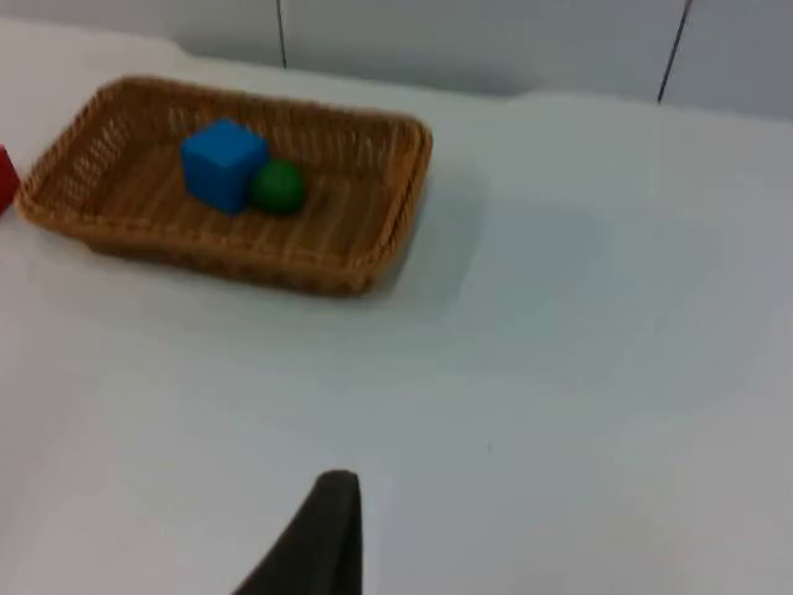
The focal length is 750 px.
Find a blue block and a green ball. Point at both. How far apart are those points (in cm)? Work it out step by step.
Blue block: at (221, 155), depth ≈ 60.1 cm
Green ball: at (276, 191), depth ≈ 60.9 cm
Offset in the image plane ≈ 5.0 cm
Depth offset = 60.9 - 60.1 = 0.8 cm
Total distance = √(offset in the image plane² + depth offset²) = √(5.0² + 0.8²) = 5.1 cm
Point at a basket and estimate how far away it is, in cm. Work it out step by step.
Location: (105, 189)
Opposite edges: (43, 156), (414, 212)
Apparent size = √((414 - 43)² + (212 - 156)²) = 375 px
Actual size ≈ 30.2 cm
Distance = focal length × actual size / apparent size = 750 × 30.2 / 375 = 60.4 cm
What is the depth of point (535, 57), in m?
0.78
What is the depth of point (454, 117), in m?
0.77
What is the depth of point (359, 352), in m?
0.54
